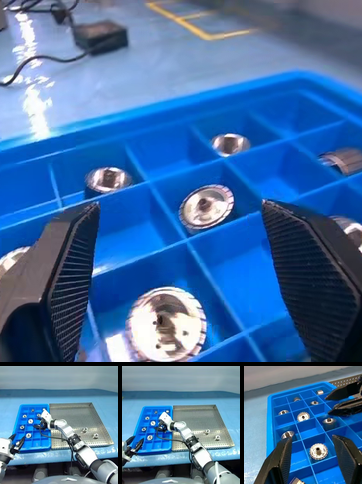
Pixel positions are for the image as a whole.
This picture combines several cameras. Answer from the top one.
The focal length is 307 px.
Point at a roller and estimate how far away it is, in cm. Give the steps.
Position in the image: (165, 328)
Edges: (125, 323), (206, 323)
Apparent size = 206 - 125 = 81 px
Physical size ≈ 3.9 cm
Depth = focal length * physical size / apparent size = 307 * 3.9 / 81 = 14.8 cm
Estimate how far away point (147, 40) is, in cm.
53.4
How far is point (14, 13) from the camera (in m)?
0.735
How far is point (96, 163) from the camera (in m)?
0.220
